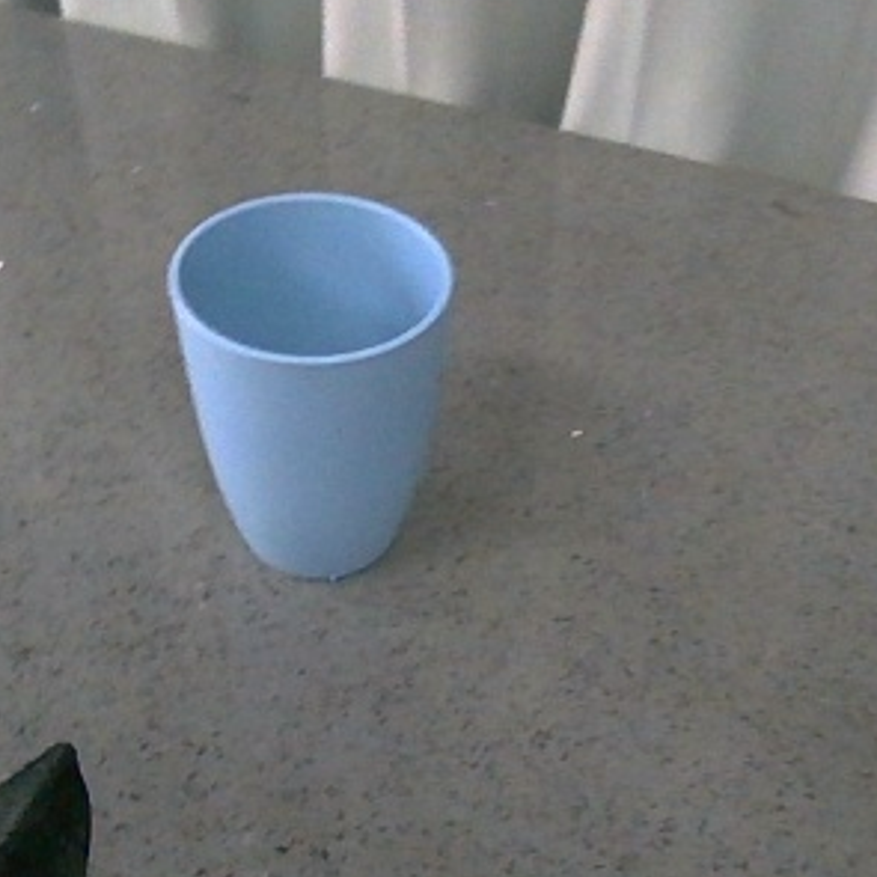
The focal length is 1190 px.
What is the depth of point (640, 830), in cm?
33.5
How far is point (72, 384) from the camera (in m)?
0.445
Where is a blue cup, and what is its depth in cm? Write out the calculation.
Position in the image: (307, 298)
Edges: (310, 194), (310, 575)
Span in the image = 575 − 194 = 381 px
Actual span ≈ 11.7 cm
Distance from the camera = focal length × actual span ÷ span in the image = 1190 × 11.7 ÷ 381 = 36.5 cm
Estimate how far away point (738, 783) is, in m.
0.348
